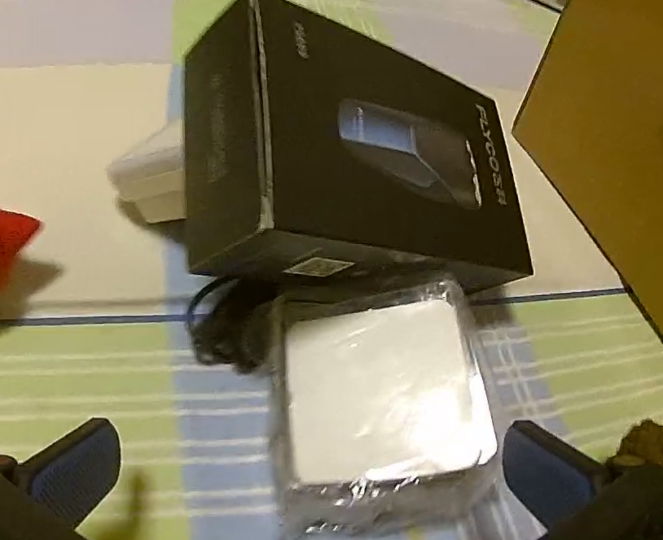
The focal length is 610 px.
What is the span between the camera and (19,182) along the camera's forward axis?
24.1 centimetres

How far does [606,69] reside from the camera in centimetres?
27.0

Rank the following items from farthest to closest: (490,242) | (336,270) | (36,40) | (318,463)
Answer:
(36,40) → (490,242) → (336,270) → (318,463)

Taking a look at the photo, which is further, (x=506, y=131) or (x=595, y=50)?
(x=506, y=131)

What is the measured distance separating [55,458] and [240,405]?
98mm

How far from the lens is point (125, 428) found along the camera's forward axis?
183 millimetres

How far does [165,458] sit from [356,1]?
367 millimetres

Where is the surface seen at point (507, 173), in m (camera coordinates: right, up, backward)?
(0.070, 0.038, -0.233)

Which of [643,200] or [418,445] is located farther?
[643,200]

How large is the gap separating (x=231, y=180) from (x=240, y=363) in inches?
2.93

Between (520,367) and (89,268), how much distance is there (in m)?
0.174

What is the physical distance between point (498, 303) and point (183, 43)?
0.767ft

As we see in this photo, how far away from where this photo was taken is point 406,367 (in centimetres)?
18.1

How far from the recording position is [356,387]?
17.9cm

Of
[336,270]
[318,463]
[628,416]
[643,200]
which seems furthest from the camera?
[643,200]

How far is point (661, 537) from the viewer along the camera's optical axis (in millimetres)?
82

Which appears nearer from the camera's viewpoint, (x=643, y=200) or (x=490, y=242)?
(x=490, y=242)

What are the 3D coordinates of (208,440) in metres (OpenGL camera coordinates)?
(-0.040, -0.055, -0.188)

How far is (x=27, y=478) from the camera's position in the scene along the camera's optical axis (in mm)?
94

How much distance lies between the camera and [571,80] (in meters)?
0.296

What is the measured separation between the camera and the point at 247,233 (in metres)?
0.151

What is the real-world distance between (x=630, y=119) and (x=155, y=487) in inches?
10.14

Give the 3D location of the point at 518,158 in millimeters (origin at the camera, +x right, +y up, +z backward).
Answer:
(108, 64, -336)
